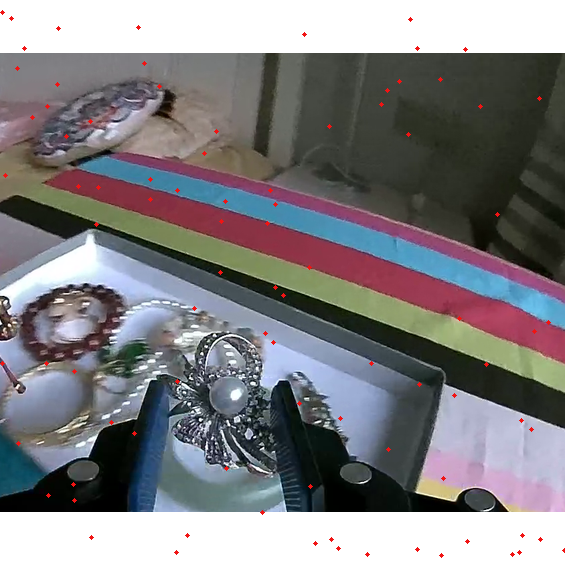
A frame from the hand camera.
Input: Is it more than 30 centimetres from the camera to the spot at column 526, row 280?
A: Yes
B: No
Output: A
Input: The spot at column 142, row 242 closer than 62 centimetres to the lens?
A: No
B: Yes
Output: B
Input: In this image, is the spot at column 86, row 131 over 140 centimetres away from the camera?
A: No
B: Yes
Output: A
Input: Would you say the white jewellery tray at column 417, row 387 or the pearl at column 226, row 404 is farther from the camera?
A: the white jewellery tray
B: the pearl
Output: A
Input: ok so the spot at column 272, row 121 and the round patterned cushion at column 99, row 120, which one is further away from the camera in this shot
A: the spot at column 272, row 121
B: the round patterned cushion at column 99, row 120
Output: A
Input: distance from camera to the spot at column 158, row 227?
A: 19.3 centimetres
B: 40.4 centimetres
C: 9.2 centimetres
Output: B
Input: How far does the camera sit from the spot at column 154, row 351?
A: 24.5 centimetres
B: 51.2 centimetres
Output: A
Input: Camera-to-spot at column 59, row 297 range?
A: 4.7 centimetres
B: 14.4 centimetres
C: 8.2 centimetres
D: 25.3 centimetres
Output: D
